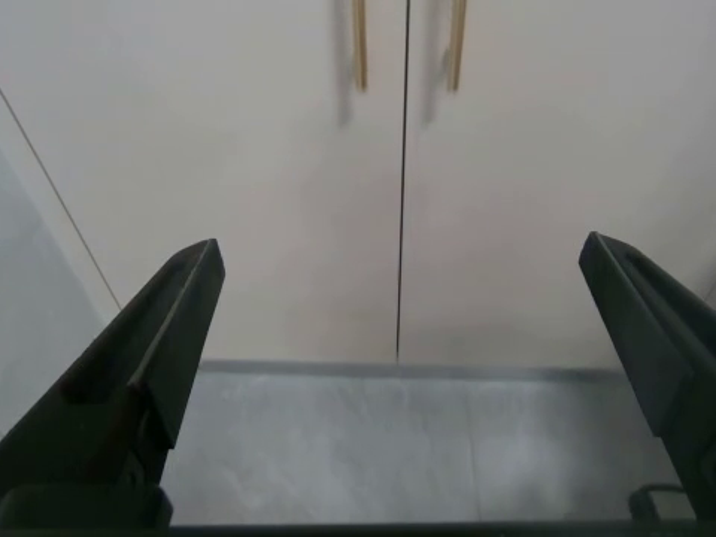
Tell me the distance from the camera to the surface at column 613, row 209. (in centimetres) Digits only. Answer: 51.8
depth of the cabinet doors at column 519, row 178
(in centimetres) Digits only. Answer: 50.0
What is the depth value of the surface at column 342, row 488? (in centimetres) Digits only. Answer: 71.2
Give me the range from the camera to the surface at column 205, row 184. (in centimetres) Digits only. Answer: 52.8
